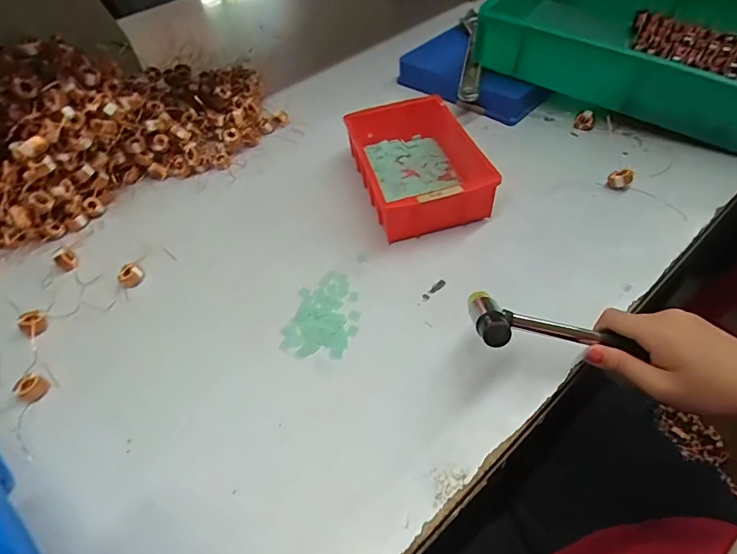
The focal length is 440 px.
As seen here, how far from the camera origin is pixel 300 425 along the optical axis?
1.203ft

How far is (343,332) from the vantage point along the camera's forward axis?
42.3 cm

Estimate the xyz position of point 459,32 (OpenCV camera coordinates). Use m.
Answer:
(0.155, -0.417, 0.744)

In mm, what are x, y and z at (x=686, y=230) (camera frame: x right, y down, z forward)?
(341, -50, 468)

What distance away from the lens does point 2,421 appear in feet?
1.277

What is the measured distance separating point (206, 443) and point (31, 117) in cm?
41.1

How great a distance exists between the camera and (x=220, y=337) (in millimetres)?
438

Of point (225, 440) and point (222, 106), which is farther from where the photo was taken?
point (222, 106)

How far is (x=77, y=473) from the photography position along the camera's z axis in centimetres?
35.5

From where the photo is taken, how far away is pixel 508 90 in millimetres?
596

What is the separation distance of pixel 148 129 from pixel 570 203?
1.784 ft

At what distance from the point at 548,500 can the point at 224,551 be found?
1.167ft

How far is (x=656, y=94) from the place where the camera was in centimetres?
53.6

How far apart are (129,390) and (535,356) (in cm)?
37.2

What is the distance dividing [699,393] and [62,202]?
679mm

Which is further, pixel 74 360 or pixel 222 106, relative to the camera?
pixel 222 106

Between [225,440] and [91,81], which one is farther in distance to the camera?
[91,81]

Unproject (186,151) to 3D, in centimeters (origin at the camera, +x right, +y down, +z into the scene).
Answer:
(-25.0, -17.2, 59.8)

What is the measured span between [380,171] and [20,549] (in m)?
0.485

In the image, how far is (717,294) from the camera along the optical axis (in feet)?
3.766

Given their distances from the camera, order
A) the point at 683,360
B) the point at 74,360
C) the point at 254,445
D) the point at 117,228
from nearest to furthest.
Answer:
1. the point at 683,360
2. the point at 254,445
3. the point at 74,360
4. the point at 117,228

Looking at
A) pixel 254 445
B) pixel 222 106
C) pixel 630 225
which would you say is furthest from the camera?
pixel 222 106

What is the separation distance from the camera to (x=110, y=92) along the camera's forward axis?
1.740 ft
